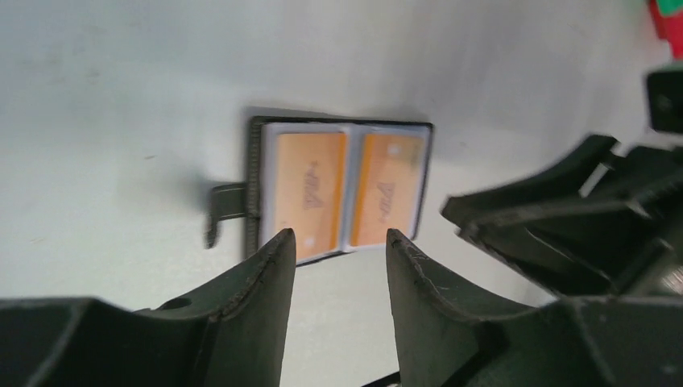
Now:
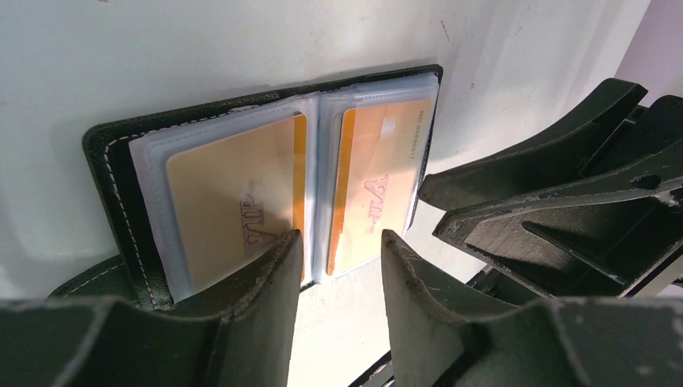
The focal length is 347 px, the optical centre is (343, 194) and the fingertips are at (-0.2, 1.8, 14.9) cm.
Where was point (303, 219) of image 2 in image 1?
[339, 197]
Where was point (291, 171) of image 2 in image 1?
[336, 164]
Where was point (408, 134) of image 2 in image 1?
[408, 157]
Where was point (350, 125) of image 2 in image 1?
[369, 143]
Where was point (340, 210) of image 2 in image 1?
[361, 198]
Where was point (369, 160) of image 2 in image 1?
[380, 168]
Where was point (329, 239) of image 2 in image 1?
[353, 218]
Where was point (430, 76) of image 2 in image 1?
[423, 127]
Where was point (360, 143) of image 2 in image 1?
[373, 156]
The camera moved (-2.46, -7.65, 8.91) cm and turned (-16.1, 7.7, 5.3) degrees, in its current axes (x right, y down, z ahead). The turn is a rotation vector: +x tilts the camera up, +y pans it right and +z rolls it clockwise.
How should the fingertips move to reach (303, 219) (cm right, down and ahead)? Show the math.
In image 1: (339, 197)
Lens distortion: small
With the camera's turn undone = (339, 197) rotated by (16.1, -7.7, -5.3) degrees = (286, 99)
Disparity in y = 99 - 219 = -120 px
Pixels from centre = 99 - 194 = -95 px
Depth = (focal length · move down - pixels from centre · move ahead) / disparity = (347 · (-7.65) - (-95) · 8.91) / (-120) = (-2654.55 - (-846.45)) / (-120) = -1808.1 / (-120) = 15.1 cm
Right of the camera = (x - centre x) · depth / focal length = (303 - 343) · 15.1 / 347 = -1.7 cm
Down from the camera = (y - centre y) · depth / focal length = (219 - 194) · 15.1 / 347 = 1.1 cm
From the fingertips = (right, down, depth) - fingertips = (-1.7, 1.1, 15.1) - (-0.2, 1.8, 14.9) = (-1.5, -0.7, 0.2) cm
Between the fingers? maybe
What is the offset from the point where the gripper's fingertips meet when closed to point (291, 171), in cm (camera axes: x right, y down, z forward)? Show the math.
In image 1: (336, 164)
Lens distortion: small
With the camera's turn undone = (336, 164) rotated by (16.1, -7.7, -5.3) degrees = (279, 63)
Disparity in y = 63 - 171 = -108 px
Pixels from centre = 63 - 194 = -131 px
Depth = (focal length · move down - pixels from centre · move ahead) / disparity = (347 · (-7.65) - (-131) · 8.91) / (-108) = (-2654.55 - (-1167.21)) / (-108) = -1487.34 / (-108) = 13.8 cm
Right of the camera = (x - centre x) · depth / focal length = (291 - 343) · 13.8 / 347 = -2.1 cm
Down from the camera = (y - centre y) · depth / focal length = (171 - 194) · 13.8 / 347 = -0.9 cm
From the fingertips = (right, down, depth) - fingertips = (-2.1, -0.9, 13.8) - (-0.2, 1.8, 14.9) = (-1.9, -2.7, -1.1) cm
Between the fingers? no
